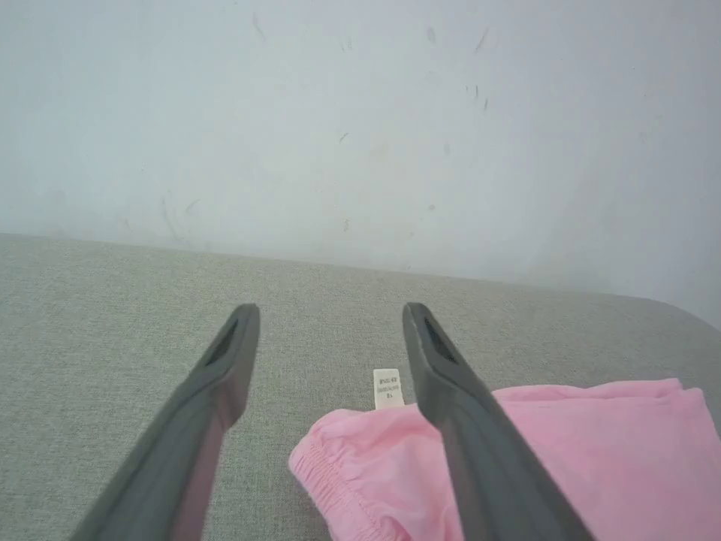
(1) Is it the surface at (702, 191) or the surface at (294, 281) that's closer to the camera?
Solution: That would be the surface at (294, 281).
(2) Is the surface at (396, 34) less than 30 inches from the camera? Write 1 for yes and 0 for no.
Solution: 1
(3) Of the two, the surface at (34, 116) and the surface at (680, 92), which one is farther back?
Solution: the surface at (680, 92)
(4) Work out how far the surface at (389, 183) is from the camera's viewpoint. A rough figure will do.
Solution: I'd say 21 inches.
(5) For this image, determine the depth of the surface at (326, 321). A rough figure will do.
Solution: That's 13 inches.
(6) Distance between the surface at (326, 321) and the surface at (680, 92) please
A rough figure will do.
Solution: Somewhere around 23 inches.
